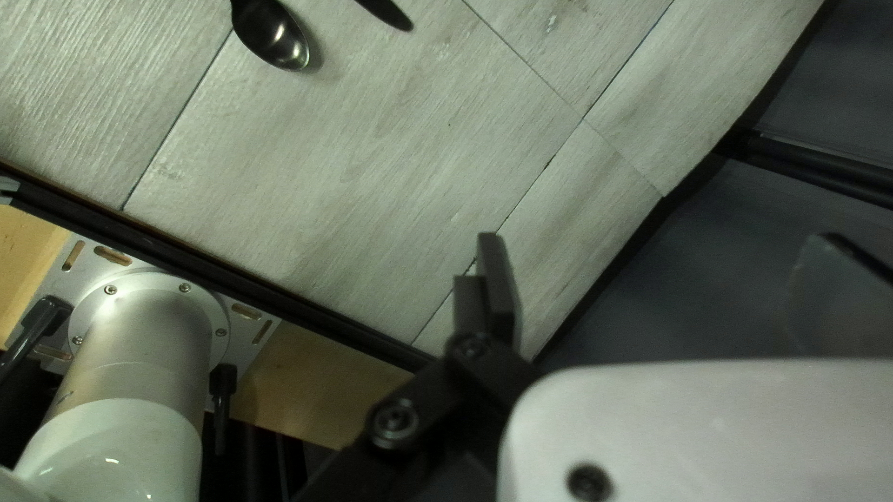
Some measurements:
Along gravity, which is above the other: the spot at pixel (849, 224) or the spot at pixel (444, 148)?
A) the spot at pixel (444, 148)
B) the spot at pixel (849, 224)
B
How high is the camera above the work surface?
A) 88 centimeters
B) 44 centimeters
B
